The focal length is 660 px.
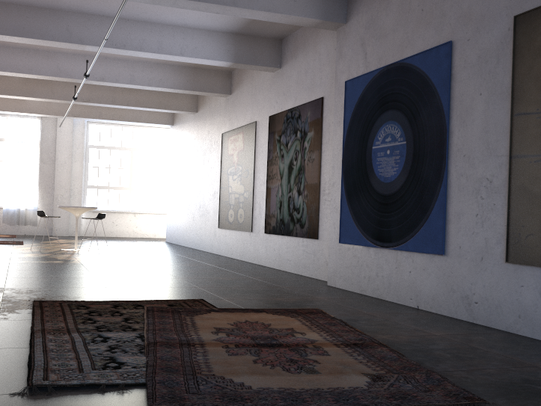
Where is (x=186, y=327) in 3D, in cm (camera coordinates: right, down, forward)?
(-64, 95, 507)

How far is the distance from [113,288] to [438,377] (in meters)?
4.73

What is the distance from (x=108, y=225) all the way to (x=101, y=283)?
14158mm

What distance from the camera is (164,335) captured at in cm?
468

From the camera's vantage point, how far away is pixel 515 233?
18.3 ft

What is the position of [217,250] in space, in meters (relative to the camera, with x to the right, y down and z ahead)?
(-1.18, 1.07, 14.72)

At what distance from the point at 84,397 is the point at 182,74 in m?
11.4

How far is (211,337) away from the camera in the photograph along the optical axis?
4671 millimetres

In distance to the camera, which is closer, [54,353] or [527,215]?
[54,353]

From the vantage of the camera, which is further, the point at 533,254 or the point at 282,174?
the point at 282,174

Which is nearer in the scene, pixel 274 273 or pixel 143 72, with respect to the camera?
pixel 274 273

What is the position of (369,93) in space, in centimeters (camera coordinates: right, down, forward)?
(119, -132, 806)

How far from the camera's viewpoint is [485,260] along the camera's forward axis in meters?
5.95

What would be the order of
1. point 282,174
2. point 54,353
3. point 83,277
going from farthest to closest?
point 282,174
point 83,277
point 54,353

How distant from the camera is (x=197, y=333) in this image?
4.79 m

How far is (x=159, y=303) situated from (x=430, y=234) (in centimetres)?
279

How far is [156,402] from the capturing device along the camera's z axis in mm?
3010

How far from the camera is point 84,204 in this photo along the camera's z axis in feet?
70.9

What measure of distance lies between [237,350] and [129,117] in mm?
15811

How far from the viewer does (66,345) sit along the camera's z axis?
426cm

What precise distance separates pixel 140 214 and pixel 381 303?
16.0 metres

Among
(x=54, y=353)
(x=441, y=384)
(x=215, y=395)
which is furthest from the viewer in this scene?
(x=54, y=353)

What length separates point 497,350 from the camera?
4.79 m
